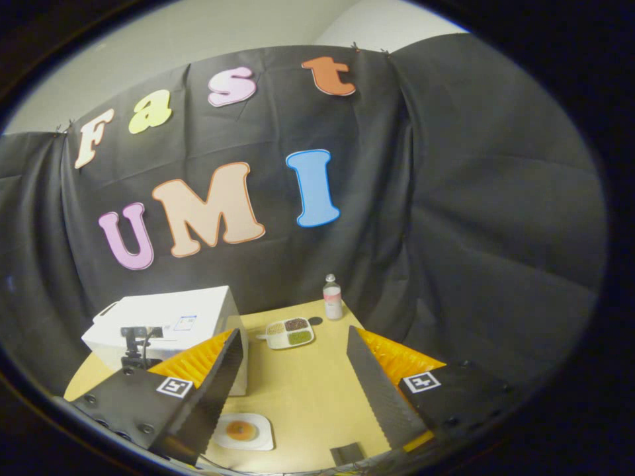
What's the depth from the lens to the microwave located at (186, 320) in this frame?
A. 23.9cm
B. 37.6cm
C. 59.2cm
B
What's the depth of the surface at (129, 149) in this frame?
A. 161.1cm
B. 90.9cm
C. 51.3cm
C
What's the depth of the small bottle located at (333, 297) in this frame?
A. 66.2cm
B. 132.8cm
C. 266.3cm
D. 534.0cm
A
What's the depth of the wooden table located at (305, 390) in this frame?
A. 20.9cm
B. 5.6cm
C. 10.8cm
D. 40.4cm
D
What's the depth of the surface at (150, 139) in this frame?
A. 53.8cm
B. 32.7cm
A
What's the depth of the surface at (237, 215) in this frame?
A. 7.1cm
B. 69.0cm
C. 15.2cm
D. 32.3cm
B
